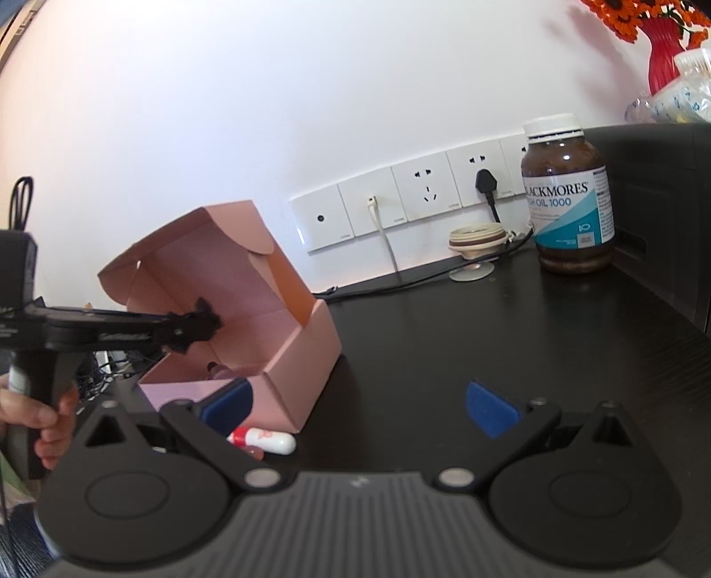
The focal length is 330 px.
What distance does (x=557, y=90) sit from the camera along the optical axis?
13.98 inches

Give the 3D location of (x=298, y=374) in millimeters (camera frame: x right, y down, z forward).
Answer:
(-44, 53, 239)

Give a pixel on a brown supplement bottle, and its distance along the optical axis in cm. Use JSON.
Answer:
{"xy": [571, 196], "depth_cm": 25.3}

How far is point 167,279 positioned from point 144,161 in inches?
15.63

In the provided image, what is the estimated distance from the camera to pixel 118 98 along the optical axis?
46.1cm

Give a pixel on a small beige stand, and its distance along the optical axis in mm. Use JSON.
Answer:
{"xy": [473, 249], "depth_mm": 413}

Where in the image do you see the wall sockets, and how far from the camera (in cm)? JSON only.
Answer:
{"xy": [400, 200], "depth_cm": 46.8}

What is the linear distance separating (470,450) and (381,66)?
1.621ft

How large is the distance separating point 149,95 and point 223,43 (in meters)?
0.189

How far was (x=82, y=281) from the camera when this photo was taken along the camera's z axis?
660 mm

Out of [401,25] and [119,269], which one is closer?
[119,269]

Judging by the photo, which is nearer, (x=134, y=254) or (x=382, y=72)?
(x=134, y=254)

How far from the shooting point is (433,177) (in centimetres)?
44.7

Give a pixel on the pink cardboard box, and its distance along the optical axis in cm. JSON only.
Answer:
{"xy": [285, 351], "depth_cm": 22.7}

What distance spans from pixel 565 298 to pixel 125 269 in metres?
0.432

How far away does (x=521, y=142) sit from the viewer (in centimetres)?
40.0

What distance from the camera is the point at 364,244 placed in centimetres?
50.7

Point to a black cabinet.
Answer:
(658,209)

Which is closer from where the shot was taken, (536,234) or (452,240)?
(536,234)

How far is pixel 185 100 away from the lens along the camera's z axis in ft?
1.491

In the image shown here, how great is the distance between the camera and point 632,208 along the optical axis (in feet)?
0.834

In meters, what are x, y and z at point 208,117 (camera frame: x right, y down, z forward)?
(-0.262, -0.324, 0.463)
